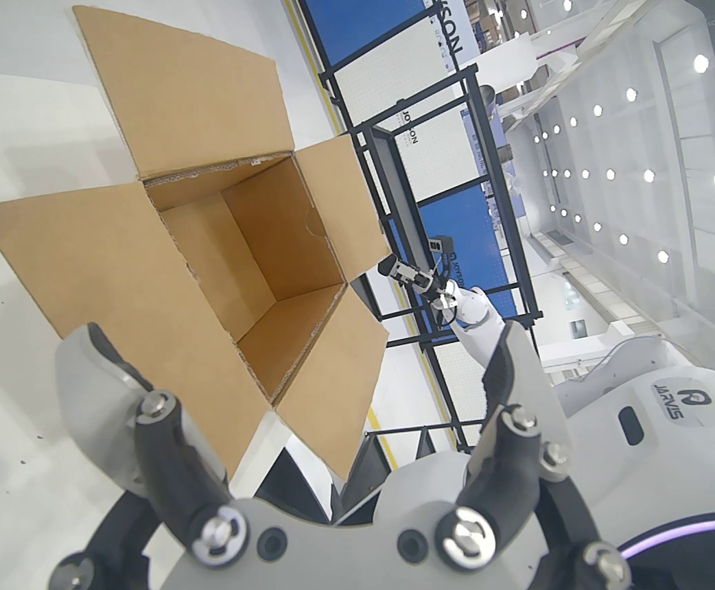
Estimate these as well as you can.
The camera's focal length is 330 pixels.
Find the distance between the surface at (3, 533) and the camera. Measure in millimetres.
212 millimetres from the camera.

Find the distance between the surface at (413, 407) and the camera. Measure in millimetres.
2965 millimetres from the camera.

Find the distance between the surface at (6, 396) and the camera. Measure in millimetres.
246 millimetres from the camera.

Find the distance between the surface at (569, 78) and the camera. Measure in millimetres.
4699 millimetres from the camera.

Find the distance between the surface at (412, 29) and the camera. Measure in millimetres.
2754 millimetres from the camera.

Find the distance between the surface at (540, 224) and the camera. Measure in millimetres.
6131 millimetres from the camera.

